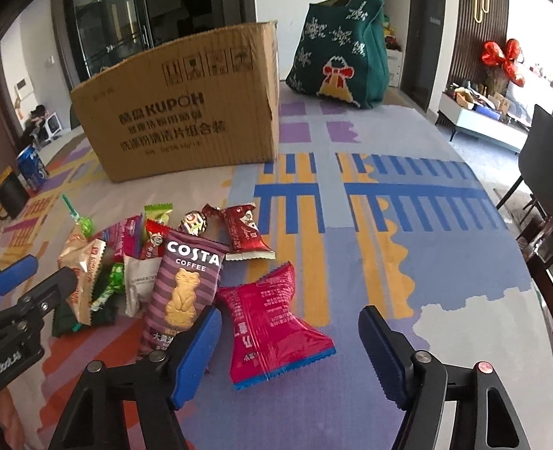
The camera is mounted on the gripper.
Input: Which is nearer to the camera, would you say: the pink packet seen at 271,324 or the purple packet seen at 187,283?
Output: The pink packet.
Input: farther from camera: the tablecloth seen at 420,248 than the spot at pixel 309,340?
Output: Yes.
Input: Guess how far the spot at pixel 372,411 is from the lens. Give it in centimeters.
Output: 9.4 centimeters.
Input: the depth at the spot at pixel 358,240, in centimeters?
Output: 17.3 centimeters.
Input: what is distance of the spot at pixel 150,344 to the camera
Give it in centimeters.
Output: 10.7 centimeters.
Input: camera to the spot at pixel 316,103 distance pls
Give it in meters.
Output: 0.354 meters.
